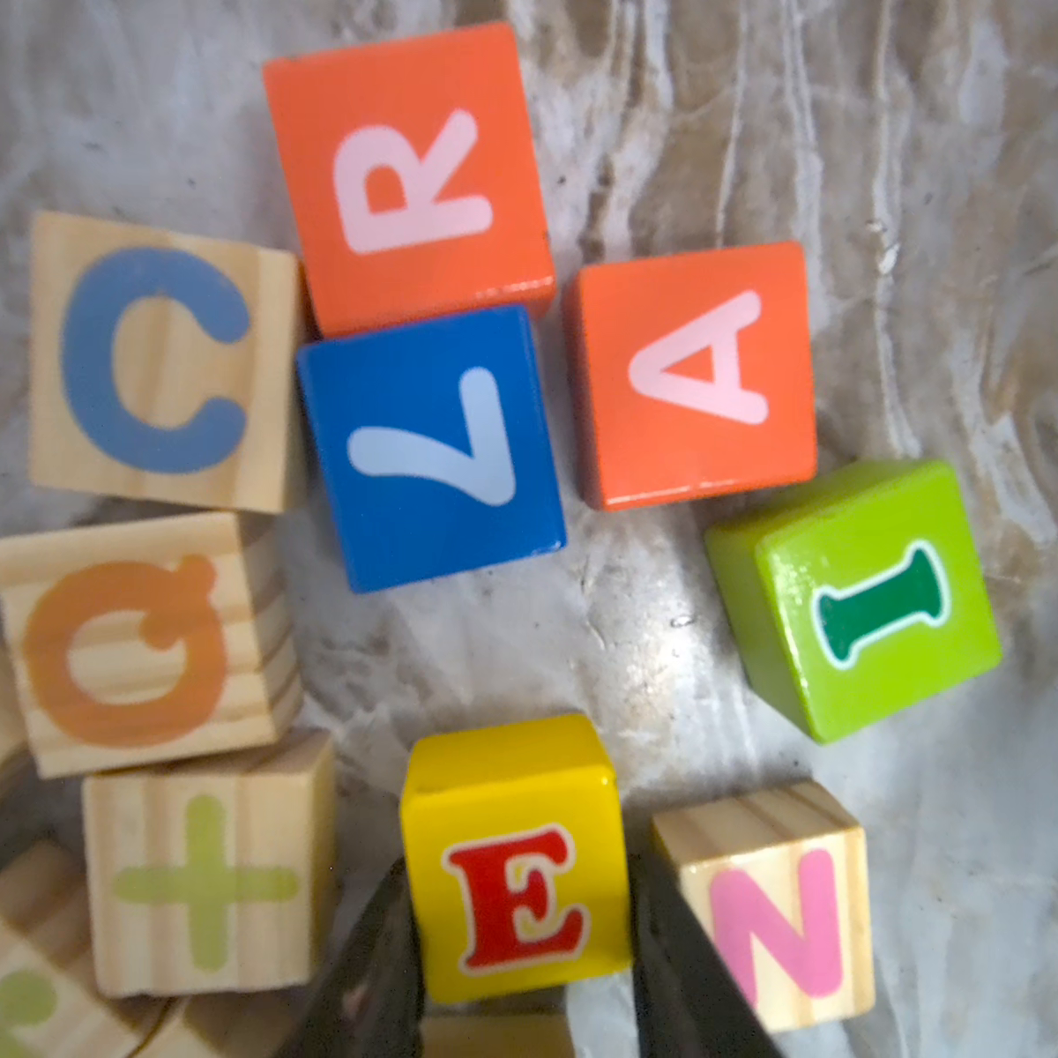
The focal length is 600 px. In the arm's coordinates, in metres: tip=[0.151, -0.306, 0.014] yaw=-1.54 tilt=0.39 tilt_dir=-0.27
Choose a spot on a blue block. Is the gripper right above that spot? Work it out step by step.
Blue block: pixel (424, 406)
Where the gripper would land: (535, 886)
Error right in the image ≈ -0.015 m
Error up in the image ≈ 0.069 m
Image right, in the arm's axes = (cos(yaw), sin(yaw)) = (cos(-1.54), sin(-1.54)) = (0.031, -1.000)
Image up, in the arm's axes = (-sin(yaw), cos(yaw)) = (1.000, 0.031)
Move = error right × image right + error up × image up = -0.015 × (0.031, -1.000) + 0.069 × (1.000, 0.031) = (0.069, 0.017) m
Target = tip + move = (0.151, -0.306) + (0.069, 0.017) = (0.220, -0.289) m
Distance to move = √(0.069² + 0.017²) = 0.071 m
Lined up (within 0.02 m)? 0.071 ≥ 0.02, so no
